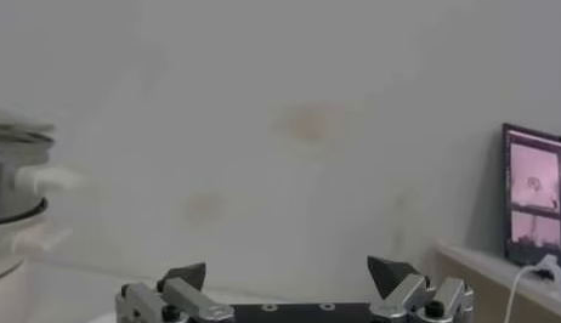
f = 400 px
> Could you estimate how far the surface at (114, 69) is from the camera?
65.1 cm.
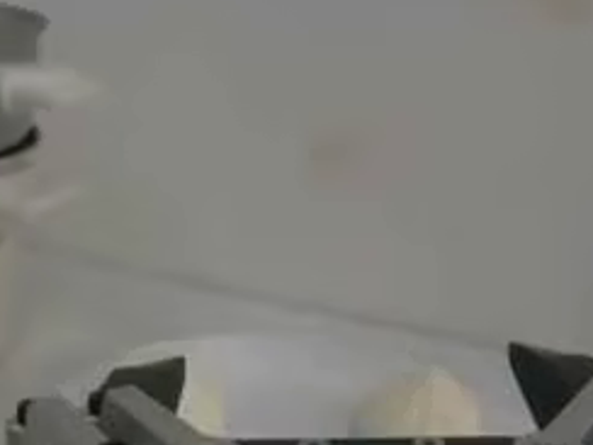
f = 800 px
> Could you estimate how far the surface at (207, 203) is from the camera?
71.6 cm.
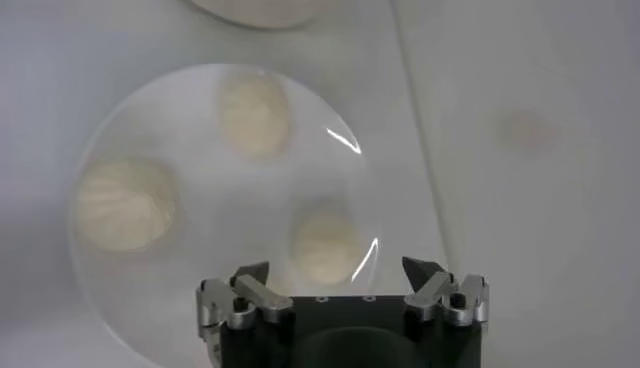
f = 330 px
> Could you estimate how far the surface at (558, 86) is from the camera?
35.2 cm.
